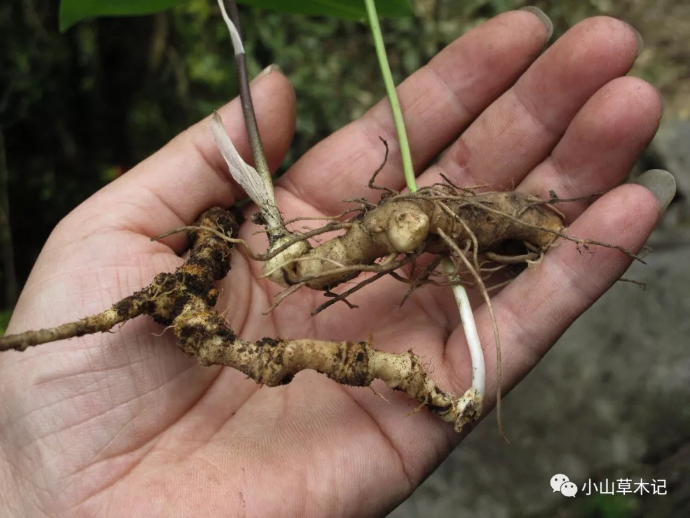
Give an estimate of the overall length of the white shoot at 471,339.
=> Roughly 3.5 cm.
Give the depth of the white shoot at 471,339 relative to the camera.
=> The white shoot at 471,339 sits about 19.0 cm away.
